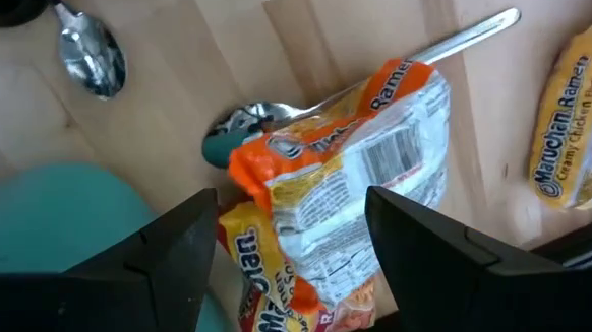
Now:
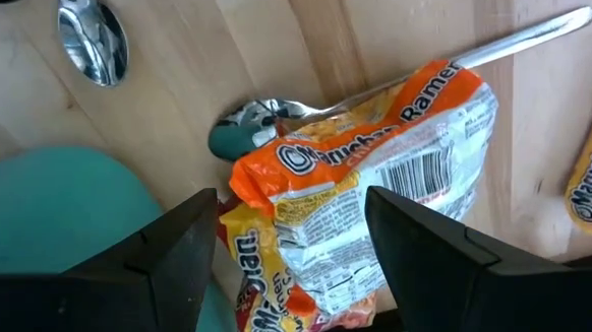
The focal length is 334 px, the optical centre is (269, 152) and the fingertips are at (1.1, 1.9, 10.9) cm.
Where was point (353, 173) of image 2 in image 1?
[337, 154]
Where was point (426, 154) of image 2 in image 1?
[397, 132]
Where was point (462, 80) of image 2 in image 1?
[417, 70]
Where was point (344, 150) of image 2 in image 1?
[325, 141]
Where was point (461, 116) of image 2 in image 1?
[421, 97]
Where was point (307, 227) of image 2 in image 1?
[303, 210]
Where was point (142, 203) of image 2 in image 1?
[138, 213]
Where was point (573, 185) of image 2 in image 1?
[533, 165]
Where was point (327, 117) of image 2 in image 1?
[307, 117]
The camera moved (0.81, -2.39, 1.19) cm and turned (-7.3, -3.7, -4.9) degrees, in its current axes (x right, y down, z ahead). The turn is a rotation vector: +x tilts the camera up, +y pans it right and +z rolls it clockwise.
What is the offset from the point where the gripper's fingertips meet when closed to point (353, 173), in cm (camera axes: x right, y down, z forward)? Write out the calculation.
Same point in image 1: (337, 154)
Lens distortion: small
Without the rotation = (337, 154) rotated by (7.3, 3.7, 4.9) degrees = (362, 118)
Disparity in y = 118 - 173 = -55 px
Pixels from centre = 118 - 152 = -34 px
Depth = (focal length * move down - pixels from centre * move ahead) / disparity = (334 * (-2.39) - (-34) * 1.19) / (-55) = (-798.26 - (-40.46)) / (-55) = -757.8 / (-55) = 13.8 cm
Right of the camera = (x - centre x) * depth / focal length = (353 - 269) * 13.8 / 334 = 3.5 cm
Down from the camera = (y - centre y) * depth / focal length = (173 - 152) * 13.8 / 334 = 0.9 cm
From the fingertips = (right, down, depth) - fingertips = (3.5, 0.9, 13.8) - (1.1, 1.9, 10.9) = (2.4, -1.0, 2.9) cm
Between the fingers? no
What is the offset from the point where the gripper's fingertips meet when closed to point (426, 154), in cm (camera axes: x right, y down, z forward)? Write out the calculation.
Same point in image 1: (397, 132)
Lens distortion: small
Without the rotation = (397, 132) rotated by (7.3, 3.7, 4.9) degrees = (428, 100)
Disparity in y = 100 - 154 = -54 px
Pixels from centre = 100 - 152 = -52 px
Depth = (focal length * move down - pixels from centre * move ahead) / disparity = (334 * (-2.39) - (-52) * 1.19) / (-54) = (-798.26 - (-61.88)) / (-54) = -736.38 / (-54) = 13.6 cm
Right of the camera = (x - centre x) * depth / focal length = (426 - 269) * 13.6 / 334 = 6.4 cm
Down from the camera = (y - centre y) * depth / focal length = (154 - 152) * 13.6 / 334 = 0.1 cm
From the fingertips = (right, down, depth) - fingertips = (6.4, 0.1, 13.6) - (1.1, 1.9, 10.9) = (5.3, -1.8, 2.7) cm
Between the fingers? no
